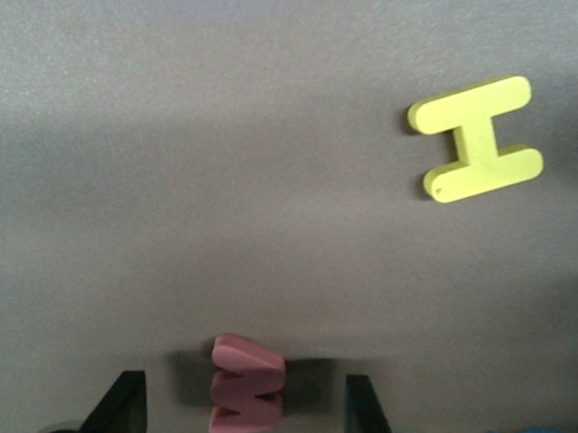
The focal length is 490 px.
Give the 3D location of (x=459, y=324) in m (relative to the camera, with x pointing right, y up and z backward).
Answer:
(0.055, -0.035, -0.157)

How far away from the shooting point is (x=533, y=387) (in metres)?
0.163

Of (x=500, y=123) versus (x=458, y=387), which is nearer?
(x=500, y=123)

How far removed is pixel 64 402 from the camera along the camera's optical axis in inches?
6.47

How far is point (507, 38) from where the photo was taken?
0.136 m

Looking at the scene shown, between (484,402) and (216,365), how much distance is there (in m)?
0.091

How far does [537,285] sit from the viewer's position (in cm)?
15.4

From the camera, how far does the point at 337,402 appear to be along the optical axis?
0.165 meters

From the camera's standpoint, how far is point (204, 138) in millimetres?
142

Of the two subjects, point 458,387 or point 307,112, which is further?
point 458,387

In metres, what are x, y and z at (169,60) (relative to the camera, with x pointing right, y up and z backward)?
(-0.034, 0.044, -0.137)

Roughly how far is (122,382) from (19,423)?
55mm

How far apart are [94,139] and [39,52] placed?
1.11 inches

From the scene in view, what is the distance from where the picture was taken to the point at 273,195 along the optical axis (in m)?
0.146

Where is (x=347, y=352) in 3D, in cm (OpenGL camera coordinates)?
(1.9, -4.5, -16.0)

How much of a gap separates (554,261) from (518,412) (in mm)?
55

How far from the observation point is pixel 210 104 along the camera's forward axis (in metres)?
0.140

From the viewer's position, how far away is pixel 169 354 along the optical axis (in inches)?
6.30

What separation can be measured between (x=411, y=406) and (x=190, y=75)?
0.128 metres

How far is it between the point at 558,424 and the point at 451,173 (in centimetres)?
10.0
